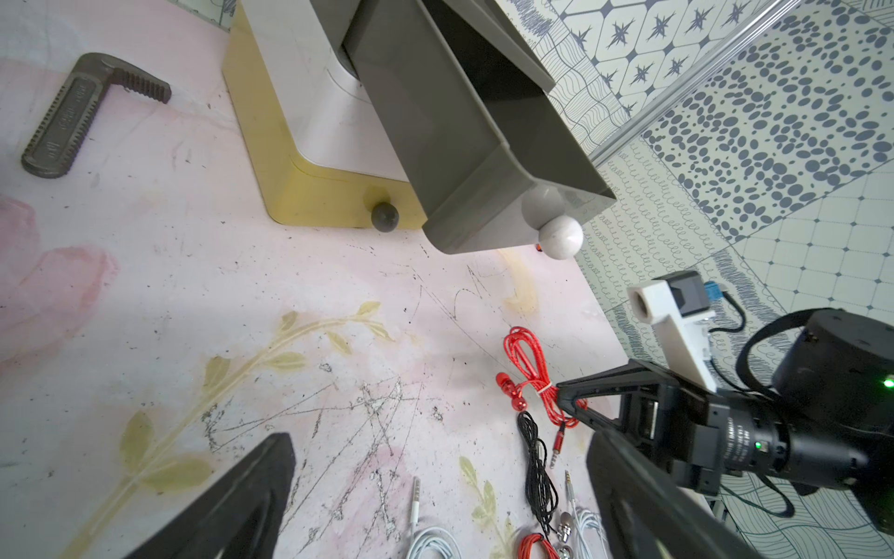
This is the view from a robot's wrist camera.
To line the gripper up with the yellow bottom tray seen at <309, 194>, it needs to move 0.110 metres left.
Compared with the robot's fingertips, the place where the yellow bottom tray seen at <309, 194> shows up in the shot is higher.
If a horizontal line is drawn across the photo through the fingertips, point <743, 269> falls above it.
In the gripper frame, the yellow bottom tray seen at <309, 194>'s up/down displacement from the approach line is 0.024 metres up.
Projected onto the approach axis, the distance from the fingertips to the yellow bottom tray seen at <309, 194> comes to 0.200 metres.
